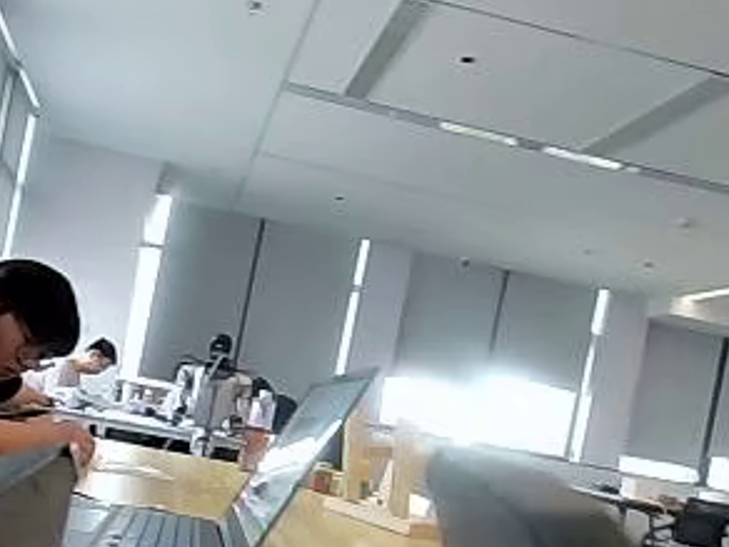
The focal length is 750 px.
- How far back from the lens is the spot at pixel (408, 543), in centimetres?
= 91.0
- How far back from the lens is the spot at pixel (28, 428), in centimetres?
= 91.8
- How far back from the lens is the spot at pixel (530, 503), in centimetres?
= 7.3
